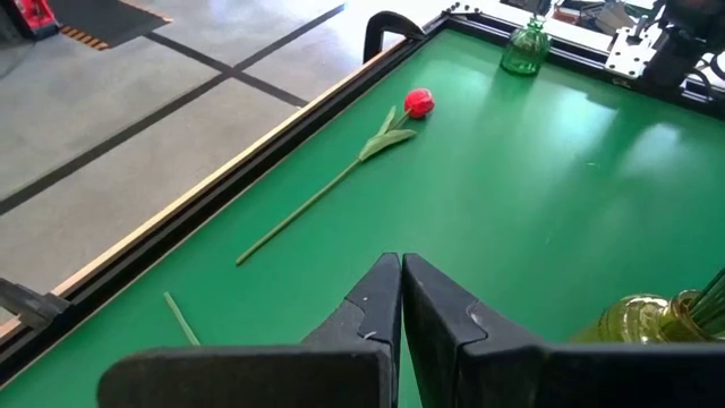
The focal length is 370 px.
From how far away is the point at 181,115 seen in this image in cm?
179.5

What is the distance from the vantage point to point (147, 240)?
0.335 m

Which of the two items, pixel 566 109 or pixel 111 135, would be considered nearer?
pixel 566 109

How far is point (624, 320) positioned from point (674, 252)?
228mm

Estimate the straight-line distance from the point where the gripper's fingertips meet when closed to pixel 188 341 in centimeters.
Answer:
25.7

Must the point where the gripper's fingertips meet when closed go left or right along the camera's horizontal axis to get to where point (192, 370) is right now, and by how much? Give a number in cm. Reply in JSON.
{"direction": "left", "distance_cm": 2.7}

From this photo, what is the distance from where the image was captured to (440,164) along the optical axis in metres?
0.446

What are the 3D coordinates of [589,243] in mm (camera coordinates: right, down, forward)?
(235, 37, 384)

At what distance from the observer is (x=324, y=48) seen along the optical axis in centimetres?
228.9

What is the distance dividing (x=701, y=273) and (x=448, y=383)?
1.467 feet

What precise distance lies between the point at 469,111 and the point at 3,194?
1830 mm

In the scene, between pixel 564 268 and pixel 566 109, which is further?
pixel 566 109

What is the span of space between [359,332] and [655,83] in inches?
27.83

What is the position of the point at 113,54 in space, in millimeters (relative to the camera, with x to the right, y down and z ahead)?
(-1468, -888, 2110)

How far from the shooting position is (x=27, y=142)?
1.627m

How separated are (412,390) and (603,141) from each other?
42.6cm

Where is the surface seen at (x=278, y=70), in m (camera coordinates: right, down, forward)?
(-0.505, -0.783, 2.095)

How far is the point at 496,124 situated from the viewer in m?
0.505

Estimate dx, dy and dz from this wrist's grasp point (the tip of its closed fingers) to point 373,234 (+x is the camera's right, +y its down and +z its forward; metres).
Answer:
(-0.003, 0.008, 0.266)

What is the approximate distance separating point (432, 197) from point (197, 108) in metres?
1.763

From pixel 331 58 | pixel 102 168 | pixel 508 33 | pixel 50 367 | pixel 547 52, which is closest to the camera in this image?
pixel 50 367

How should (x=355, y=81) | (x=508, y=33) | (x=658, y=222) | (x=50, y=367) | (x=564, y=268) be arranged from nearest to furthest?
(x=50, y=367) → (x=564, y=268) → (x=658, y=222) → (x=355, y=81) → (x=508, y=33)

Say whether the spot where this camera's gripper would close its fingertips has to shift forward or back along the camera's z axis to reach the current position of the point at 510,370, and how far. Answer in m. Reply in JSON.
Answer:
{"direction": "back", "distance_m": 0.068}

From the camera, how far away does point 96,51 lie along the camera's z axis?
83.42 inches

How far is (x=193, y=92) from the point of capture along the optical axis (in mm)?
1921

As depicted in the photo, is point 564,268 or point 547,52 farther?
point 547,52

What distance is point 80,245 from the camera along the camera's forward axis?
1.315m
